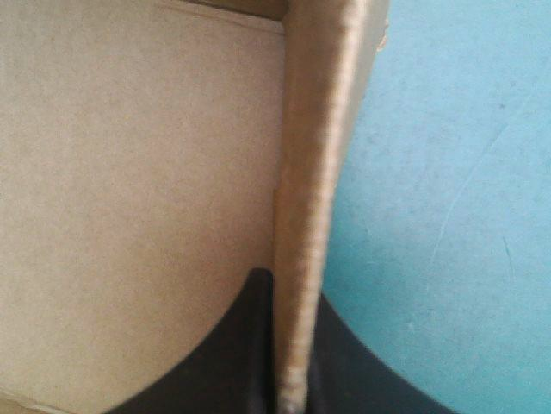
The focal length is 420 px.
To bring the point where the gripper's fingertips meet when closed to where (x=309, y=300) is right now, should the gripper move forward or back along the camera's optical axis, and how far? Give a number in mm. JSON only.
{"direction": "back", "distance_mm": 25}

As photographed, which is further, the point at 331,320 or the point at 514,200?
the point at 514,200

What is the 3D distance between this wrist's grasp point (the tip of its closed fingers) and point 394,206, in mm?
71

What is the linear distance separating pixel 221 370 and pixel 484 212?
13.3 cm

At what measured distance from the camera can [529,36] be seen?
164 millimetres

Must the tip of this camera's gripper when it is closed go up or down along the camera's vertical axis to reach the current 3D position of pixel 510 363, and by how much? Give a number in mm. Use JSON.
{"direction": "down", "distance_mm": 36}

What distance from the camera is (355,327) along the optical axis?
17.1 centimetres

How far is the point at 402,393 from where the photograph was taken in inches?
2.55

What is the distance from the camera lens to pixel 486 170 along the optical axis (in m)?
0.17

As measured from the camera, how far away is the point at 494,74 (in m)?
0.17

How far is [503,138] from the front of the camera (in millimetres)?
165

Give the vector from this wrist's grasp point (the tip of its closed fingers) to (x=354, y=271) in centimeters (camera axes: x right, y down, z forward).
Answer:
(3.1, 0.2, 4.9)

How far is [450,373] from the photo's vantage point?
16.8cm

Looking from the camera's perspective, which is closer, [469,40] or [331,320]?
[331,320]

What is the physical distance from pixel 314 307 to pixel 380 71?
0.356ft

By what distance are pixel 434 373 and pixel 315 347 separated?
0.372 ft

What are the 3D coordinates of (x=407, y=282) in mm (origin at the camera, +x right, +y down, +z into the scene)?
(53, 38, 169)

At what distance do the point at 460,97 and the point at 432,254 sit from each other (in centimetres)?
6.2

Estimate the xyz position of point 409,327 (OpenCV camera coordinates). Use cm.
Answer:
(5.3, 5.5, 16.9)

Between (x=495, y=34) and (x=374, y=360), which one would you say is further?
(x=495, y=34)

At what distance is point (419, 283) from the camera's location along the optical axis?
0.553ft

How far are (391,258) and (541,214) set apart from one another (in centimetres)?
5.9

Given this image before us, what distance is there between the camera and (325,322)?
0.09 m

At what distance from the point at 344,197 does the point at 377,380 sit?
0.347ft

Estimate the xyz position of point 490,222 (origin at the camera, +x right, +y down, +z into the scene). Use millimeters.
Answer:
(83, 14, 166)
